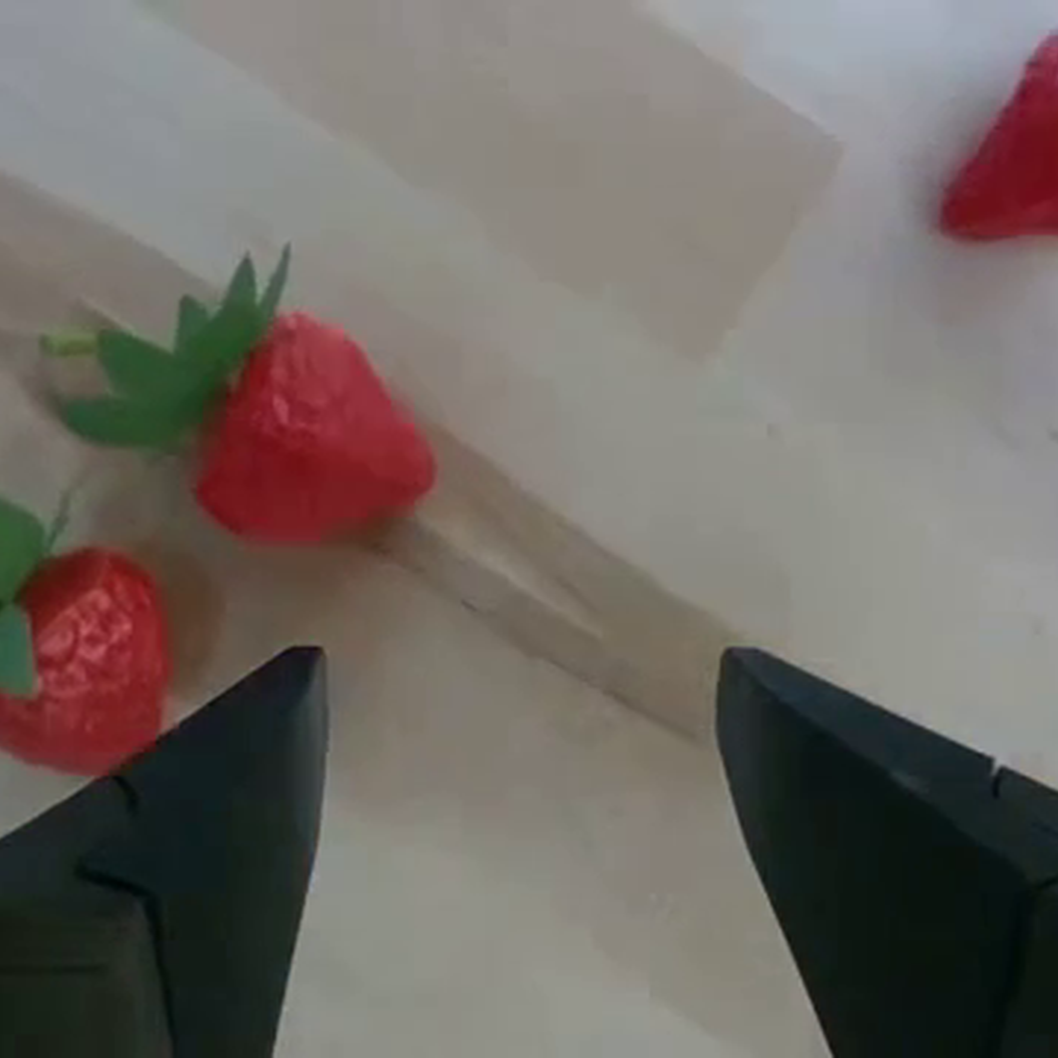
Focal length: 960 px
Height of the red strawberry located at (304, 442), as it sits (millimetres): 28
